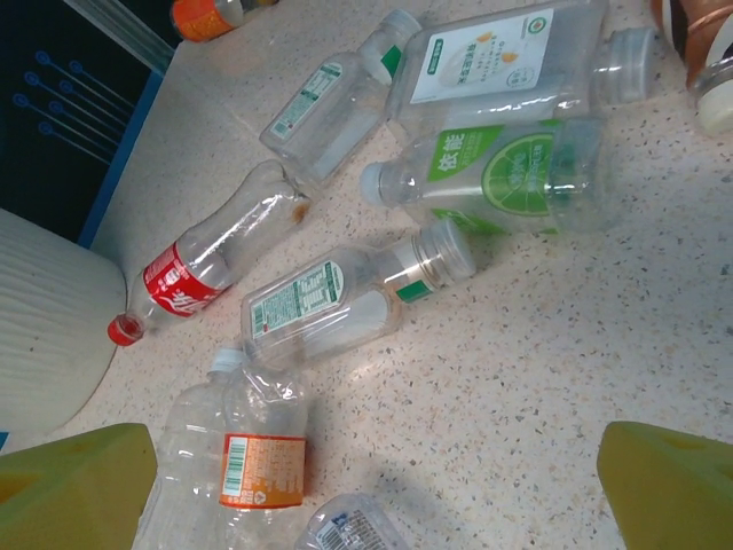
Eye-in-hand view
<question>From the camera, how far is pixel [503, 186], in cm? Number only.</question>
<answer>24.7</answer>
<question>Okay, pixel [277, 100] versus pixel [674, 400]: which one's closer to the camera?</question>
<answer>pixel [674, 400]</answer>
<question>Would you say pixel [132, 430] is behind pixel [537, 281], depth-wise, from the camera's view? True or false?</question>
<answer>False.</answer>
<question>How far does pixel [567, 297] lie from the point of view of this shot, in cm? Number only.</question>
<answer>26.0</answer>
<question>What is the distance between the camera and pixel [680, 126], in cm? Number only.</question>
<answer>26.0</answer>
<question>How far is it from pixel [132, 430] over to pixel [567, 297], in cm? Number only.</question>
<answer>23.8</answer>
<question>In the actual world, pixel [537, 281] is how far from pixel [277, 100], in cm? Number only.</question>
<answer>37.0</answer>
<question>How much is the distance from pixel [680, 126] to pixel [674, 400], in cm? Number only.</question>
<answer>15.9</answer>
